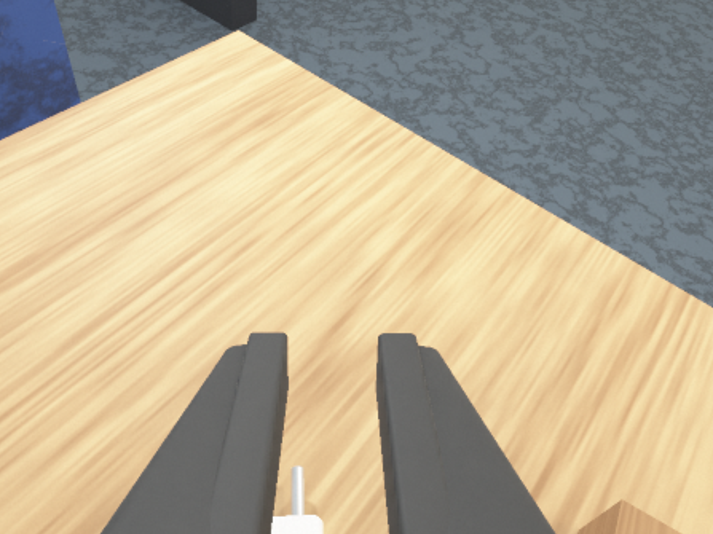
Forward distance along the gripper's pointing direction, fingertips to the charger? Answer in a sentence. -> The charger is 0.05 m ahead.
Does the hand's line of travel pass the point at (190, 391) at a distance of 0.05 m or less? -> No
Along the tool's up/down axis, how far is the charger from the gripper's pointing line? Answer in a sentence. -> Offset is 0.10 m down.
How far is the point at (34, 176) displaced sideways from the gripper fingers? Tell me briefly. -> For the point at (34, 176): 0.15 m to the left.
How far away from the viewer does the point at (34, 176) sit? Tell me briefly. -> Roughly 0.28 m.
